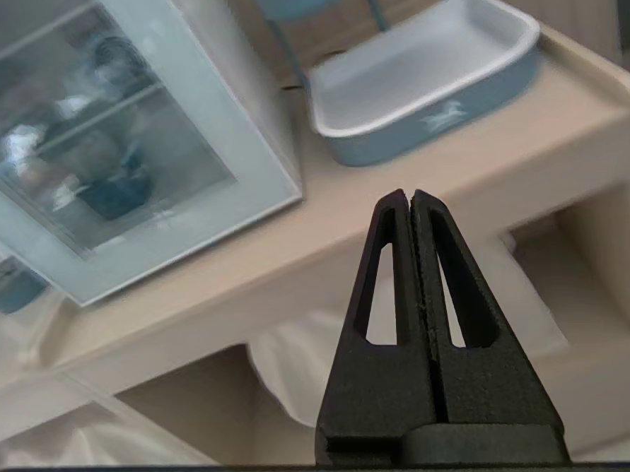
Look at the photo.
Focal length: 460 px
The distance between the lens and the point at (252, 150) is 0.608 meters.
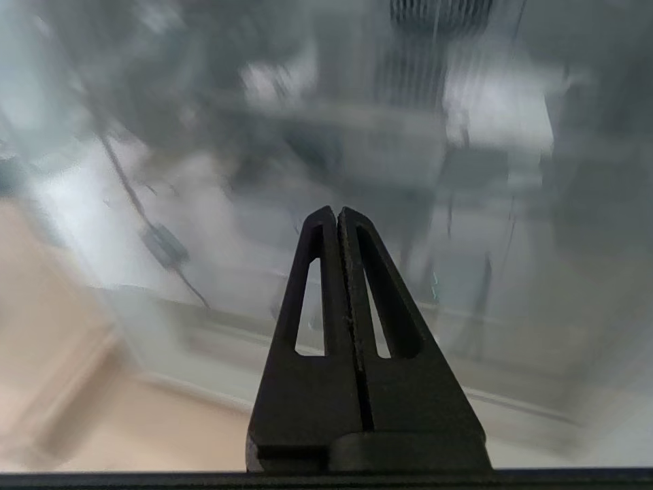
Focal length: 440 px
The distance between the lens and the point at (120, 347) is 0.405 meters.
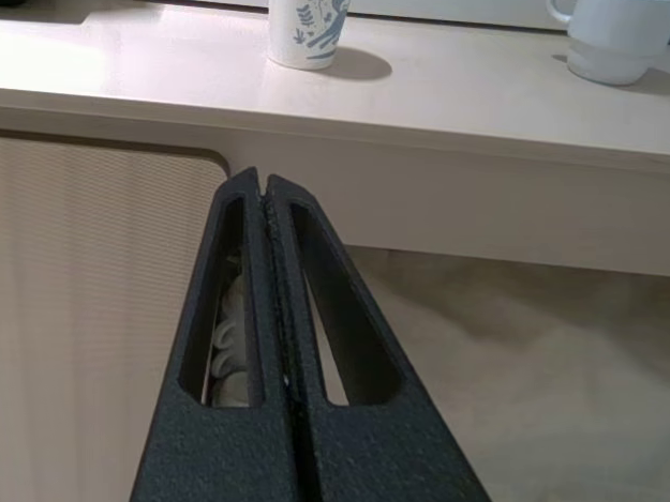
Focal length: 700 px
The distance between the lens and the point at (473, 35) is 0.679 meters.
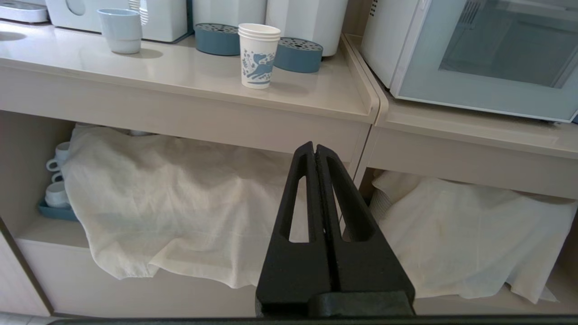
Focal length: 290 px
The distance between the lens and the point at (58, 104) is 0.541 meters.
